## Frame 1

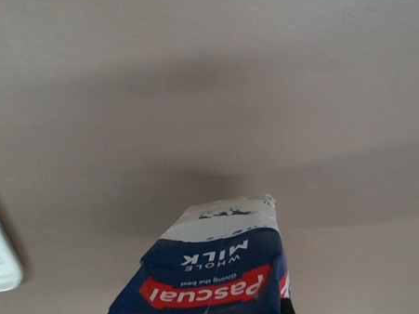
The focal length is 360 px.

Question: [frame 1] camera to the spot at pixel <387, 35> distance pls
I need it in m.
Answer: I'd estimate 0.331m.

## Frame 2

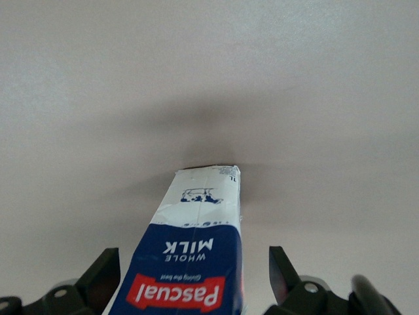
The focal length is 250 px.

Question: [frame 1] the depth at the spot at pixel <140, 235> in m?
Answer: Estimated at 0.447m.

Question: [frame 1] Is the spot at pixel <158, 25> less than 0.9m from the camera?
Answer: Yes.

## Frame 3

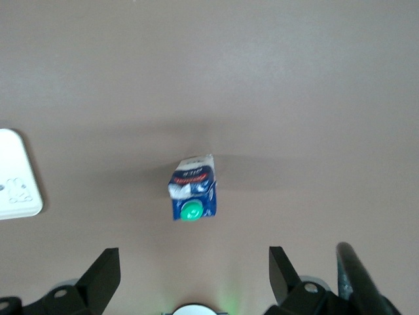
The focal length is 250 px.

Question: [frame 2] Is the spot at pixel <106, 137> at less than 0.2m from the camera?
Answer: No.

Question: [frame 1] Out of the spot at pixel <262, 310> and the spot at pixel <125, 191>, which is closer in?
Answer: Pretty sure it's the spot at pixel <262, 310>.

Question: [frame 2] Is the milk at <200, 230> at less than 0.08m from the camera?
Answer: No.

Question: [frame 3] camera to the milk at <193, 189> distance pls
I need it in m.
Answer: 0.396m or so.

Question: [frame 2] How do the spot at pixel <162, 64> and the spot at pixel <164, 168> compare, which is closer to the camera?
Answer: The spot at pixel <162, 64>, by the look of it.

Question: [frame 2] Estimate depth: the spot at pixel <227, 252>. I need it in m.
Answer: Estimated at 0.144m.

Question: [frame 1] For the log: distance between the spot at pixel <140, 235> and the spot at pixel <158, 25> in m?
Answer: Close to 0.244m.

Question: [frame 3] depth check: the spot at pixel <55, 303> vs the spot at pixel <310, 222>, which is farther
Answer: The spot at pixel <310, 222>, it's more distant.

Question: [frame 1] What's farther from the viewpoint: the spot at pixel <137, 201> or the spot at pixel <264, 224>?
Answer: The more distant is the spot at pixel <137, 201>.

